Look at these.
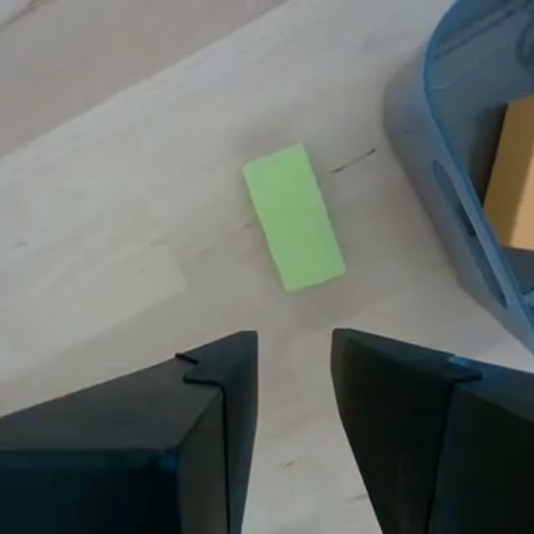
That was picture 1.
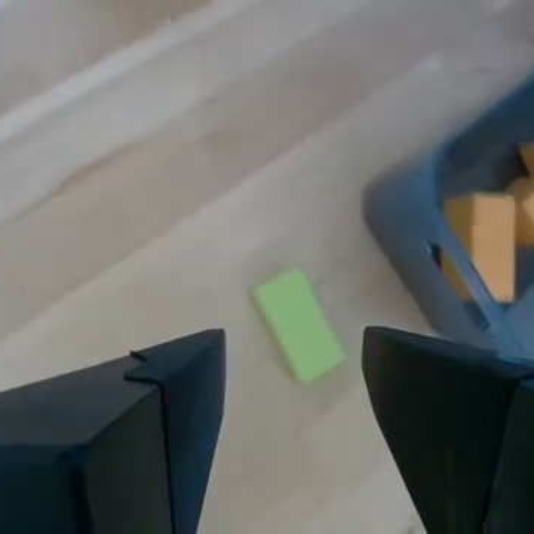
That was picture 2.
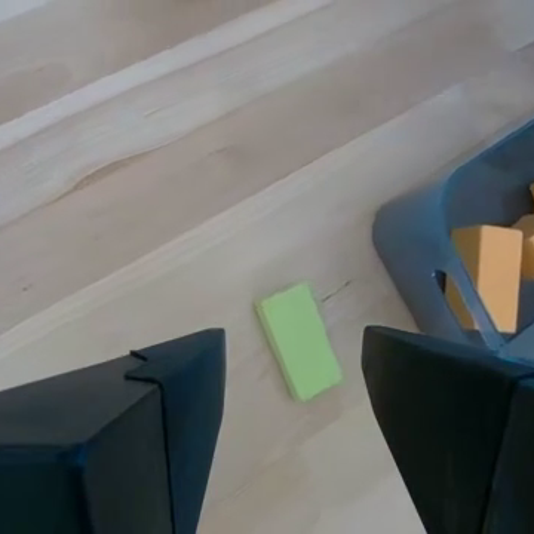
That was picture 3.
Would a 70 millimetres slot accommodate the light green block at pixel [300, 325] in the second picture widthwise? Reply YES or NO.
YES

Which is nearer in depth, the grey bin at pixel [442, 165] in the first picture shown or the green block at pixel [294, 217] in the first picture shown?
The grey bin

